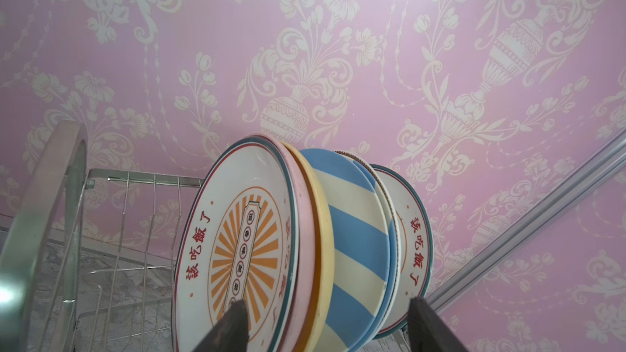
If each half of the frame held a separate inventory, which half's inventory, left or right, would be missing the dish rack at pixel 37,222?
Right

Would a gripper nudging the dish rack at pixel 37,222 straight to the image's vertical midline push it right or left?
Right

